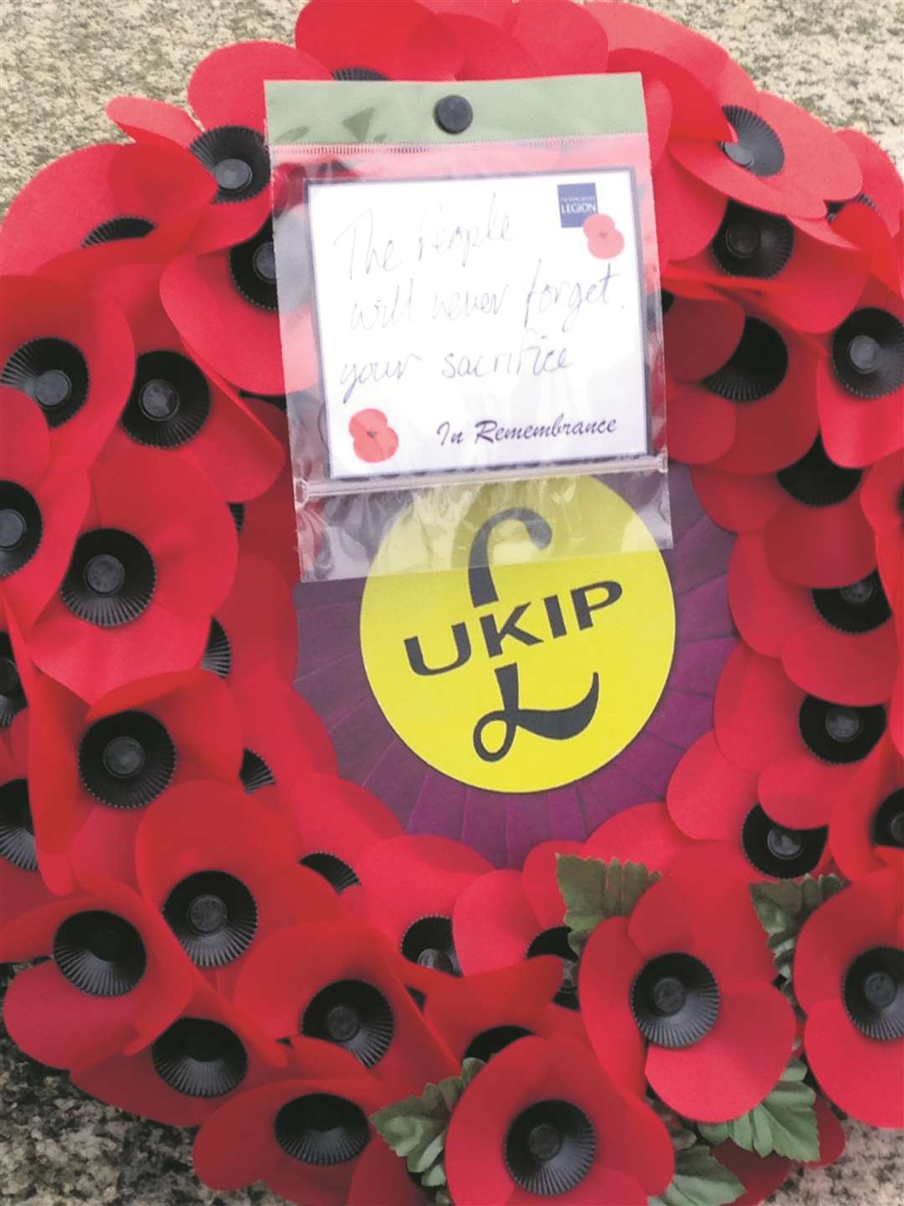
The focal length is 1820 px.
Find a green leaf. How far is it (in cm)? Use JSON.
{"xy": [777, 1120], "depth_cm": 58.9}
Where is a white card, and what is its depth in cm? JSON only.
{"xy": [480, 322], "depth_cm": 59.8}
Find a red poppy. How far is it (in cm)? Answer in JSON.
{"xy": [687, 995], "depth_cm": 59.3}
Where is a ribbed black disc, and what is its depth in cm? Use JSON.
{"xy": [126, 759], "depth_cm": 58.5}
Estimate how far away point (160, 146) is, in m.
0.59
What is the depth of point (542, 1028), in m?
0.59
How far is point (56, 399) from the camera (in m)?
0.59
